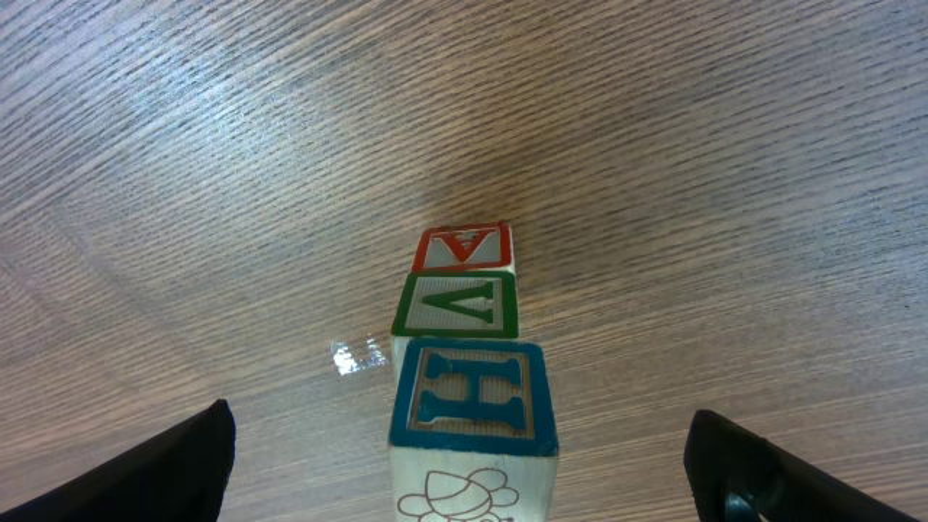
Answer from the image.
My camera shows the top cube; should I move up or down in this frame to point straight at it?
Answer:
In the wrist camera frame, the gripper points at the top cube by going up.
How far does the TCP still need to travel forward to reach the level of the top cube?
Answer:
Looking down the gripper's axis, the fingertips are behind the top cube by 5.9 centimetres.
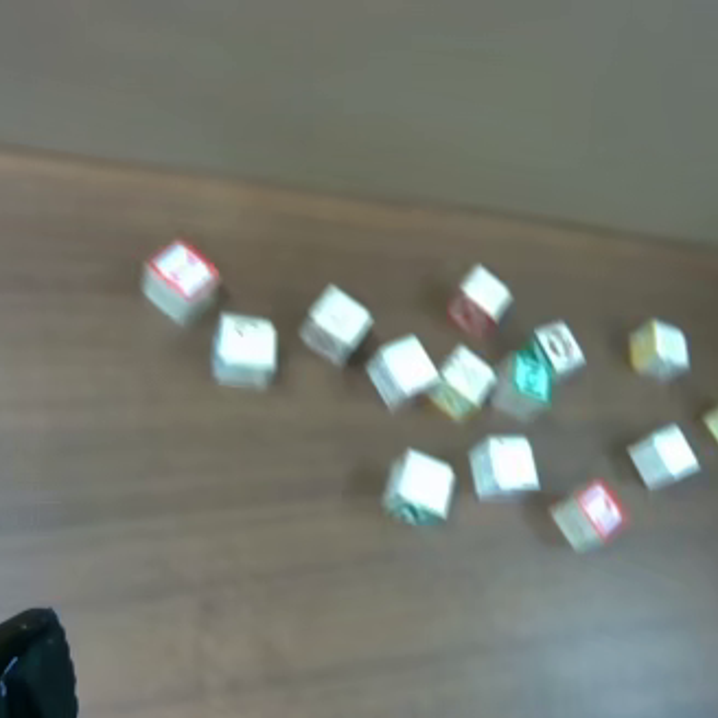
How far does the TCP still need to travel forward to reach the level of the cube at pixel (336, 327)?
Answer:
Looking down the gripper's axis, the fingertips are behind the cube at pixel (336, 327) by 35.4 centimetres.
